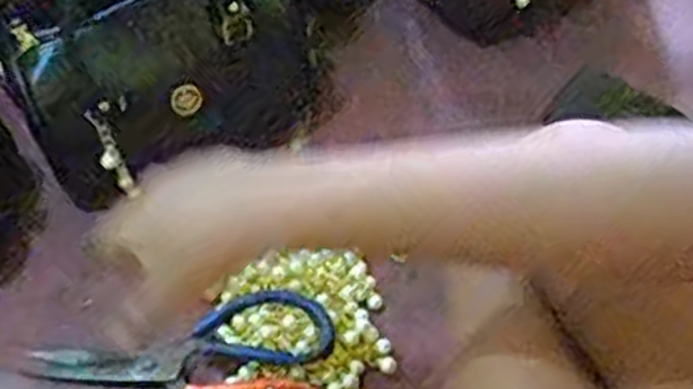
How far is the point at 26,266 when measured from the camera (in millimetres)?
698

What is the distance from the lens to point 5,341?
688 mm

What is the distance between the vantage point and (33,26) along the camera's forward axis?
68.4 centimetres

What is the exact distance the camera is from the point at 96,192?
734 mm

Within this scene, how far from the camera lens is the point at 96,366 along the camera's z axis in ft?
2.20

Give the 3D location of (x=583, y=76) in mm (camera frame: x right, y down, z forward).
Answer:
(215, -107, 817)

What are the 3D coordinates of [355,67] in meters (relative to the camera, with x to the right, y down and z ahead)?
(0.009, -0.113, 0.814)

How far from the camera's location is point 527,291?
1.615ft

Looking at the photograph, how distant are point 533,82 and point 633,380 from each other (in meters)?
0.40

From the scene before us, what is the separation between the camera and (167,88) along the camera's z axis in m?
0.73

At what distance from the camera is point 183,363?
25.80 inches

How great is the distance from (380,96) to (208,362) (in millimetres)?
293

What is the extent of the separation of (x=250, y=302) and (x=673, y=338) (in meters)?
0.32

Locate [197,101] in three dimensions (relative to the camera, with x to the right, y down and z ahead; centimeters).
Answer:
(-11.4, -7.2, 71.7)

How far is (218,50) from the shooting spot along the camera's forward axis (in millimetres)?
721

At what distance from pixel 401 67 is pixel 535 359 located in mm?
389
